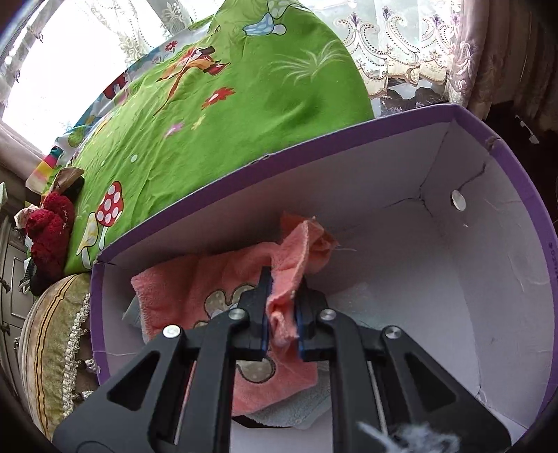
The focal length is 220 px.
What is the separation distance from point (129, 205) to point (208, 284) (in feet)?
0.315

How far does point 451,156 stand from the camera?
11.1 cm

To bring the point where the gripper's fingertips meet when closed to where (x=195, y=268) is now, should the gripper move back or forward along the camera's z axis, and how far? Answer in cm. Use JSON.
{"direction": "forward", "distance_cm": 2.3}

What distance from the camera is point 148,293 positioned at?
11.9 cm

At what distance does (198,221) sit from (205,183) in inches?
1.02

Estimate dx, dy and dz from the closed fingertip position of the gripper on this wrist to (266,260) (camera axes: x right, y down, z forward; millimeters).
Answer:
(-11, -8, 6)

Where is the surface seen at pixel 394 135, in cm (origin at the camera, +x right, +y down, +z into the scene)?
(6.1, -4.5, 10.0)

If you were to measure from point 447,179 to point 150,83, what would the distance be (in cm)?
52.0

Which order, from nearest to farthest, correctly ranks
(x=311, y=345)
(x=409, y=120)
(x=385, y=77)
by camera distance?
(x=311, y=345), (x=409, y=120), (x=385, y=77)

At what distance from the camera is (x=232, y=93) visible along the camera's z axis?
0.529 feet

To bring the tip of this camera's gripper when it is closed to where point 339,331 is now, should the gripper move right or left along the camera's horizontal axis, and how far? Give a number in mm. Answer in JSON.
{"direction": "right", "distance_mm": 19}

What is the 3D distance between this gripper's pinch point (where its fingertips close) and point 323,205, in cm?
5.8

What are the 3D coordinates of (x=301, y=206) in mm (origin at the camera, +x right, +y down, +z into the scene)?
(13, -7, 146)

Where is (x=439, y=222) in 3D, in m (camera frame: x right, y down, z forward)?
(0.145, 0.005, 0.160)

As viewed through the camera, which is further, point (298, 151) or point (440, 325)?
point (440, 325)

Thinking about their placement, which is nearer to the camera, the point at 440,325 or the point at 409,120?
the point at 409,120

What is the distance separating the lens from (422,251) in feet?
0.532

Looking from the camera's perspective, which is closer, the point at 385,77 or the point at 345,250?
the point at 345,250

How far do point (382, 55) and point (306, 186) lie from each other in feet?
2.385

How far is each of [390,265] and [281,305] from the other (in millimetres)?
128

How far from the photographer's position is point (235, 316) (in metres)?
0.074

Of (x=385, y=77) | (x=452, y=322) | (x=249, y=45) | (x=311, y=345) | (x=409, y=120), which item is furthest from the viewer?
(x=385, y=77)

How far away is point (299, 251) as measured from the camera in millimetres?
97

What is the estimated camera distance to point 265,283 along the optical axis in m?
0.097

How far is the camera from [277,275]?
99 millimetres

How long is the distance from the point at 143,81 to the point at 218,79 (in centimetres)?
34.6

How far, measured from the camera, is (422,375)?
4.4 centimetres
